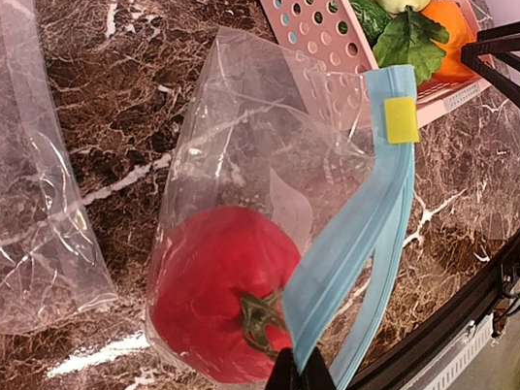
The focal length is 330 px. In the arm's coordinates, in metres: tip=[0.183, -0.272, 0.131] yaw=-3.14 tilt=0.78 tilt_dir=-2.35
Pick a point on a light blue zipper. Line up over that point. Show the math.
Light blue zipper: pixel (371, 223)
Spot straight below the gripper: (244, 327)
Error right in the picture: about 0.014 m
Error up in the picture: about 0.042 m
Picture right, in the arm's axes = (cos(yaw), sin(yaw)) = (cos(-3.14), sin(-3.14)) = (-1.000, -0.002)
Picture up, in the arm's axes = (-sin(yaw), cos(yaw)) = (0.002, -1.000)
Move = error right * picture right + error up * picture up = 0.014 * (-1.000, -0.002) + 0.042 * (0.002, -1.000) = (-0.014, -0.042) m
Goal = tip + move = (0.183, -0.272) + (-0.014, -0.042) = (0.169, -0.314) m
Distance to move = sqrt((-0.014)^2 + (-0.042)^2) = 0.044 m
Already lined up (within 0.02 m)? 0.044 >= 0.02, so no
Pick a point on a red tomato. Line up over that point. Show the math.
Red tomato: pixel (228, 254)
Spot straight below the gripper: (244, 327)
Error right in the picture: about -0.003 m
Error up in the picture: about 0.030 m
Picture right, in the arm's axes = (cos(yaw), sin(yaw)) = (cos(-3.14), sin(-3.14)) = (-1.000, -0.002)
Picture up, in the arm's axes = (-sin(yaw), cos(yaw)) = (0.002, -1.000)
Move = error right * picture right + error up * picture up = -0.003 * (-1.000, -0.002) + 0.030 * (0.002, -1.000) = (0.003, -0.030) m
Goal = tip + move = (0.183, -0.272) + (0.003, -0.030) = (0.186, -0.302) m
Distance to move = sqrt(0.003^2 + (-0.030)^2) = 0.030 m
Already lined up (within 0.02 m)? 0.030 >= 0.02, so no
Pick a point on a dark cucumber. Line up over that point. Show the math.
Dark cucumber: pixel (373, 17)
Spot straight below the gripper: (244, 327)
Error right in the picture: about 0.131 m
Error up in the picture: about 0.205 m
Picture right, in the arm's axes = (cos(yaw), sin(yaw)) = (cos(-3.14), sin(-3.14)) = (-1.000, -0.002)
Picture up, in the arm's axes = (-sin(yaw), cos(yaw)) = (0.002, -1.000)
Move = error right * picture right + error up * picture up = 0.131 * (-1.000, -0.002) + 0.205 * (0.002, -1.000) = (-0.131, -0.205) m
Goal = tip + move = (0.183, -0.272) + (-0.131, -0.205) = (0.052, -0.477) m
Distance to move = sqrt((-0.131)^2 + (-0.205)^2) = 0.243 m
Already lined up (within 0.02 m)? 0.243 >= 0.02, so no
